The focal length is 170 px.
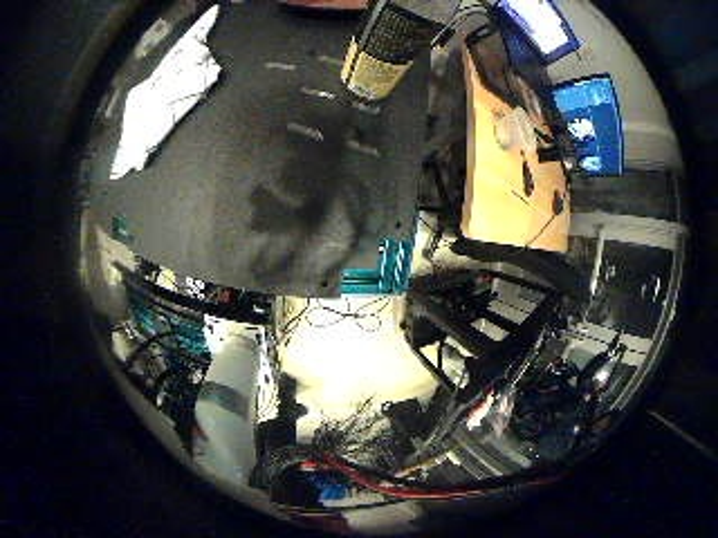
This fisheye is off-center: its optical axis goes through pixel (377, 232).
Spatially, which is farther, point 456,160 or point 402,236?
point 456,160

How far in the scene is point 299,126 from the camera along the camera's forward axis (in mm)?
185

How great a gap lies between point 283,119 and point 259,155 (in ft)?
0.19

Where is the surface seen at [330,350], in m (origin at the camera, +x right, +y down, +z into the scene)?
(-0.386, 0.940, 1.077)

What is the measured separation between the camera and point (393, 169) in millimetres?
237

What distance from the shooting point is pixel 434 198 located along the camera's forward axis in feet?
4.04

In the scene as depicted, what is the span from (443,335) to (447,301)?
27.4 centimetres

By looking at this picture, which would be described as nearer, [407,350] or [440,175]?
[440,175]

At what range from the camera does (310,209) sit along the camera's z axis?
0.20 meters

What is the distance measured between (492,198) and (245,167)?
467 mm

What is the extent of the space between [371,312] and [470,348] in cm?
79.6

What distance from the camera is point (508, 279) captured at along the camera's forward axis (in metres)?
1.12

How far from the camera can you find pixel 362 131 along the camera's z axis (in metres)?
0.22

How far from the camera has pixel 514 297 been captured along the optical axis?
1.55 meters

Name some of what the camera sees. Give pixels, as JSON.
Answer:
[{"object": "pale yellowish spray bottle", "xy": [393, 45]}]

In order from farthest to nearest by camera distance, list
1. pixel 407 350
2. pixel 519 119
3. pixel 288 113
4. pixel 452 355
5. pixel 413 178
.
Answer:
1. pixel 407 350
2. pixel 452 355
3. pixel 519 119
4. pixel 413 178
5. pixel 288 113

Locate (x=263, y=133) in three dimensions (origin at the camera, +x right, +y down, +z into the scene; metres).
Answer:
(-0.150, -0.121, 0.168)

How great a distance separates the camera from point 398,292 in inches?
10.80
